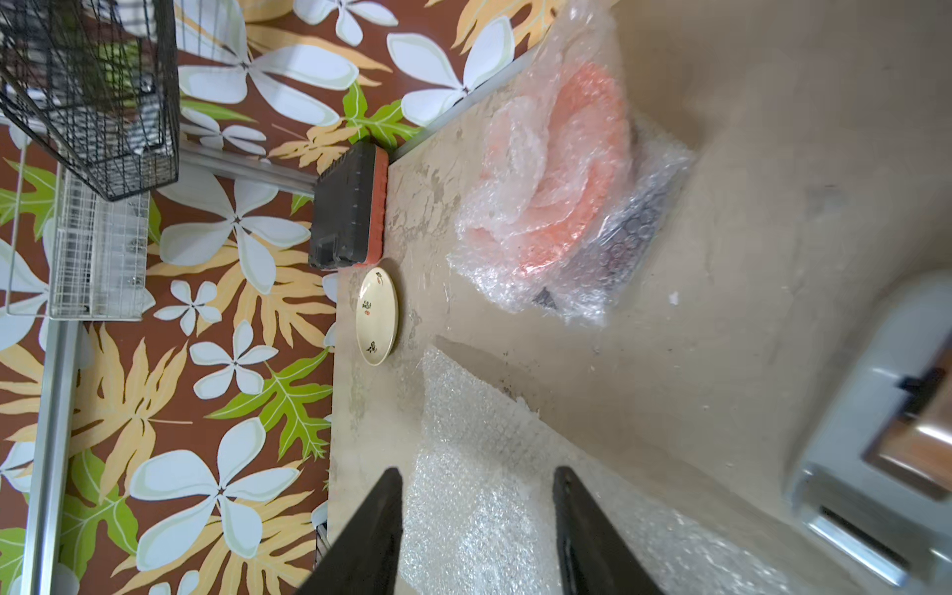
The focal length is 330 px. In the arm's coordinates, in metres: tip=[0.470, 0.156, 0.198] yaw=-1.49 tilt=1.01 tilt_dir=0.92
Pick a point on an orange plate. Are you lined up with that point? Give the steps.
Orange plate: pixel (565, 164)
Spot straight below the gripper: (696, 412)
Error right in the image ≈ -0.033 m
Error up in the image ≈ 0.140 m
Image right, in the arm's axes = (cos(yaw), sin(yaw)) = (cos(-1.49), sin(-1.49)) = (0.081, -0.997)
Image up, in the arm's axes = (-sin(yaw), cos(yaw)) = (0.997, 0.081)
Move = error right × image right + error up × image up = -0.033 × (0.081, -0.997) + 0.140 × (0.997, 0.081) = (0.137, 0.044) m
Goal = tip + move = (0.470, 0.156) + (0.137, 0.044) = (0.607, 0.200) m
Distance to move = √(0.137² + 0.044²) = 0.144 m
Lined up (within 0.02 m)? 0.144 ≥ 0.02, so no
